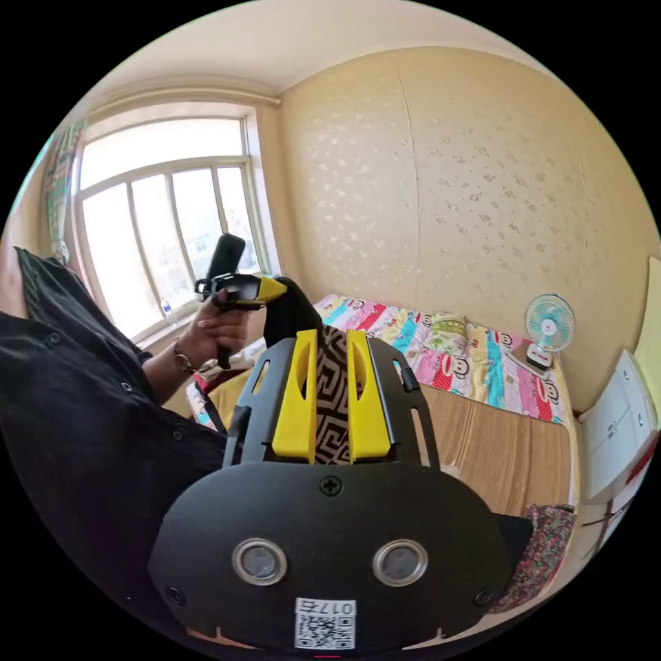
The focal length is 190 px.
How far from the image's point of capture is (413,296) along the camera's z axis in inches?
53.91

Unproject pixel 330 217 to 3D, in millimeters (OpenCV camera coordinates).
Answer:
(-5, -988, 1421)

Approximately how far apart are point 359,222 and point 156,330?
6.015 ft

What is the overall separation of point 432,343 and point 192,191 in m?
2.106

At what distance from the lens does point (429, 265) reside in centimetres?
117.7

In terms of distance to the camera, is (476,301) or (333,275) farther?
(333,275)

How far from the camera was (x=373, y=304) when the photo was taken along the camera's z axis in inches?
61.46

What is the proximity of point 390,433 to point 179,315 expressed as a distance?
1.814 meters

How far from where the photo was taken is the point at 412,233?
3.724ft

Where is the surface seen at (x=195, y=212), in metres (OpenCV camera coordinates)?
(-1.102, -1.011, 1.143)

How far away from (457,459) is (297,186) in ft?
6.928

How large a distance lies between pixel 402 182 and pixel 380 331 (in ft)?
3.310

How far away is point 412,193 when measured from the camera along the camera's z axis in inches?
38.38

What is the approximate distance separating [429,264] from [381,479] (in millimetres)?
1411

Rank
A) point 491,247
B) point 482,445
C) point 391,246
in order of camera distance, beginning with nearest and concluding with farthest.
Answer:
point 482,445, point 491,247, point 391,246

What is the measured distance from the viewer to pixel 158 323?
1204 millimetres

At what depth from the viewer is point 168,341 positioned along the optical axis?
120.1cm

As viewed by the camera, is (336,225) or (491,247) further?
(336,225)

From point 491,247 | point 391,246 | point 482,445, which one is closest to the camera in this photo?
point 482,445

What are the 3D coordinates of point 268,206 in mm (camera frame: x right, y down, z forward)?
(-534, -1107, 1371)

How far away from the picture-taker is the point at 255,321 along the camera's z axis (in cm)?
173.9

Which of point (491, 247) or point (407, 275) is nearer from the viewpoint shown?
point (491, 247)

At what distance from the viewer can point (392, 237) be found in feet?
4.050
